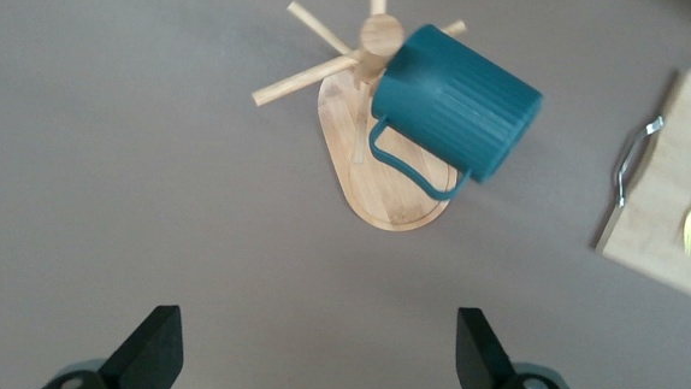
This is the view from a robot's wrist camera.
Which way in the onboard image, up or down, gets the tool pointing at the cup near (x=460, y=105)?
A: up
B: down
A
Suppose you drive the end effector forward by 0.31 m. Would you still come up short of the cup near (x=460, y=105)?
A: Yes
B: No
B
Which way should the end effector shift to line up with the cup near (x=460, y=105), left or right?
A: right
B: left
A
